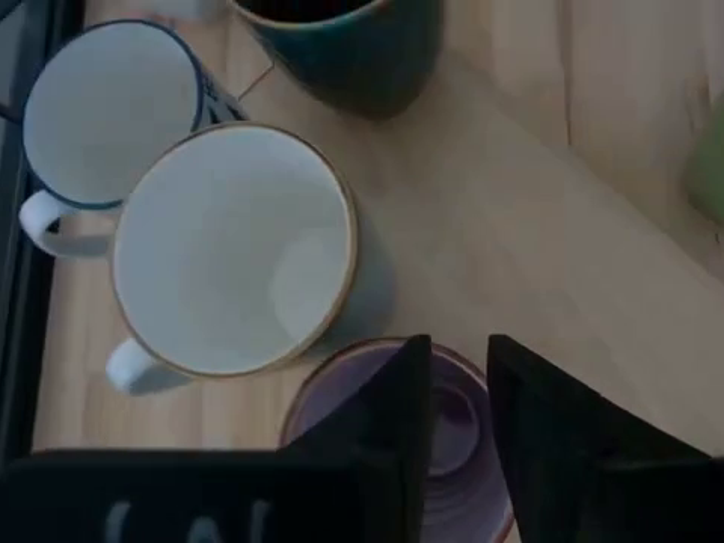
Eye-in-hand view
In a mirror-image copy of this picture, where would the teal mug at 356,47 be relative to the purple mug at 468,513: right or left?
A. left
B. right
-> B
Tracing a straight line with your finger from the purple mug at 468,513 toward the teal mug at 356,47, do you move left or right?
A. left
B. right
-> A
